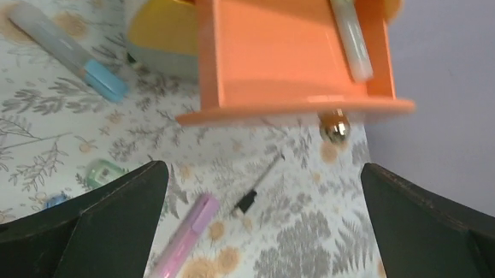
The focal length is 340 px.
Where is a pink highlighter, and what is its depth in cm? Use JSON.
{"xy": [194, 223], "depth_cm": 36.8}
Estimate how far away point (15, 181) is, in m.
0.288
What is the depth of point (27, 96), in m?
0.304
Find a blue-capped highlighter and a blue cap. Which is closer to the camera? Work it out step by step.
Blue-capped highlighter: at (26, 15), depth ≈ 30.0 cm
Blue cap: at (103, 80), depth ≈ 33.2 cm
Depths: 30.0 < 33.2
Closer: blue-capped highlighter
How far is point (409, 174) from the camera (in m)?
0.603
